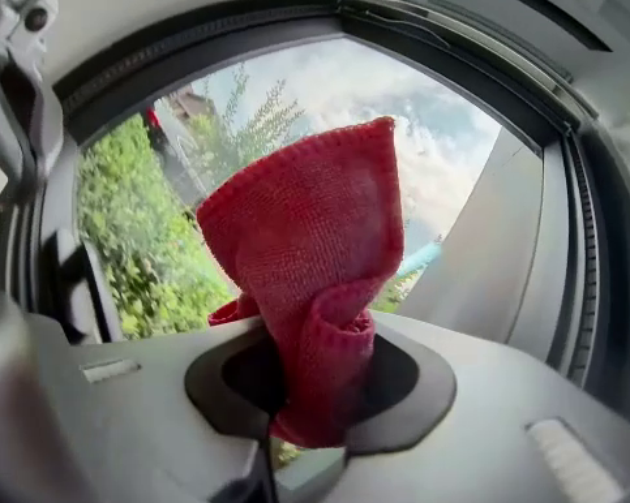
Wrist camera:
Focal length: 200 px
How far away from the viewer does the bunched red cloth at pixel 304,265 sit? About 2.7 inches
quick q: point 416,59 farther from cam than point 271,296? Yes
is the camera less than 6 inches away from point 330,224 Yes
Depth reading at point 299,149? About 2.4 inches
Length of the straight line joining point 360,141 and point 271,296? About 2.6 inches
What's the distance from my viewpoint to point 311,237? About 2.6 inches
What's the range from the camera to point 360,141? About 2.4 inches
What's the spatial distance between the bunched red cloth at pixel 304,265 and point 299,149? About 1.6 inches
